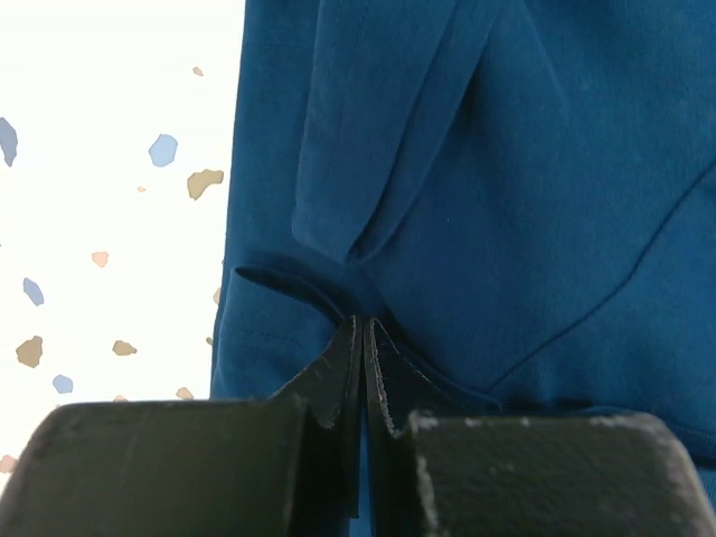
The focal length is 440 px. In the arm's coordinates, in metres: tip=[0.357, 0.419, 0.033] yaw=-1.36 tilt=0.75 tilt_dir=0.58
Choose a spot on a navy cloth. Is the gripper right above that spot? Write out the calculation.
Navy cloth: pixel (483, 173)
Going straight down, the gripper lands at: (373, 319)
Offset right in the image ≈ 0.036 m
Offset up in the image ≈ 0.051 m
Image right, in the arm's axes = (cos(yaw), sin(yaw)) = (cos(-1.36), sin(-1.36)) = (0.209, -0.978)
Image up, in the arm's axes = (-sin(yaw), cos(yaw)) = (0.978, 0.209)
Move = offset right × image right + offset up × image up = 0.036 × (0.209, -0.978) + 0.051 × (0.978, 0.209) = (0.057, -0.025) m
Target = tip + move = (0.357, 0.419) + (0.057, -0.025) = (0.414, 0.394) m
Length of the move = √(0.057² + (-0.025)²) = 0.062 m
Lined up (within 0.02 m)? 0.062 ≥ 0.02, so no
